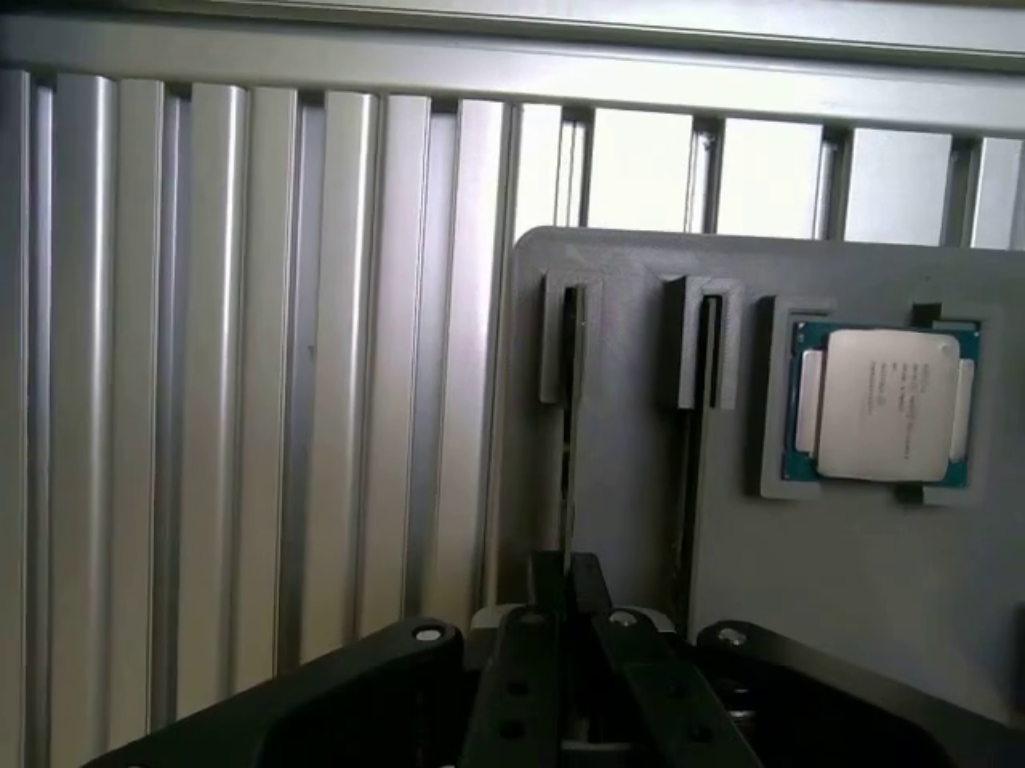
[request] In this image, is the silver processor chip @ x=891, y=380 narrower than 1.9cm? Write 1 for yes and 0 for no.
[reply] 0
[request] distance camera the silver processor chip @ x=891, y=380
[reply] 17.2cm
